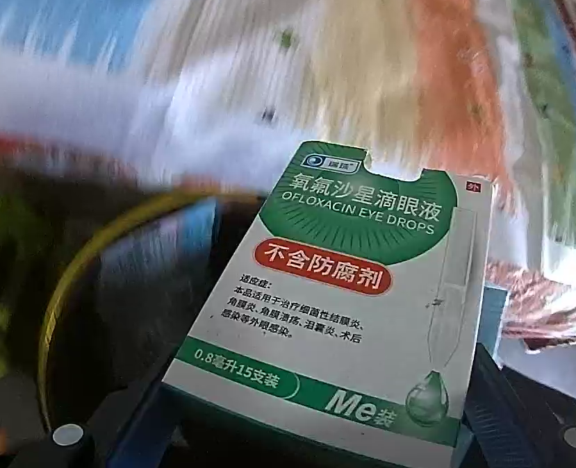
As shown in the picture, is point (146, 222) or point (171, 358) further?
point (146, 222)

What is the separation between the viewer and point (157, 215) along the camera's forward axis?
0.243m

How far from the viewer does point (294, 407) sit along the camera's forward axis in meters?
0.090

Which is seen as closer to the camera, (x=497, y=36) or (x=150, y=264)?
(x=150, y=264)

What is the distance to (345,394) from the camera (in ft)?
0.298

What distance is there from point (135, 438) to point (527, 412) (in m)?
0.084

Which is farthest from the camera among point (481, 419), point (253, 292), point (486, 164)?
point (486, 164)

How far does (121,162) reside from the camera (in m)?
0.222

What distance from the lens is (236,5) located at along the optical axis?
23.7 cm

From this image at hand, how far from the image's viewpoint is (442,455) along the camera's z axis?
3.12 inches

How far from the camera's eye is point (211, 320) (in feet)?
0.348

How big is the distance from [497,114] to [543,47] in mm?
254

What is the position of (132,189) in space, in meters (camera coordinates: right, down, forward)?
(-0.094, -0.027, 0.244)

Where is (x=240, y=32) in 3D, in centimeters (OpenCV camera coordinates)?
(-3.0, -11.9, 23.3)

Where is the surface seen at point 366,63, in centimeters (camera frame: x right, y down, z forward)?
(5.3, -11.9, 27.6)

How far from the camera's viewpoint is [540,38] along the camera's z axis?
484 millimetres

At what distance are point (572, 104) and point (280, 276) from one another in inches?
22.29

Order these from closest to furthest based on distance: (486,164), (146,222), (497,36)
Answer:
(146,222)
(486,164)
(497,36)

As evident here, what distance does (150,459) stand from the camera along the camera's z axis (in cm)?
8.5

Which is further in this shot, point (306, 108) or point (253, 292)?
point (306, 108)

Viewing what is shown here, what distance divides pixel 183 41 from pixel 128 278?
144mm

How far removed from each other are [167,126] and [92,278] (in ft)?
0.317

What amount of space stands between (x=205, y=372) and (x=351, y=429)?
0.120 ft
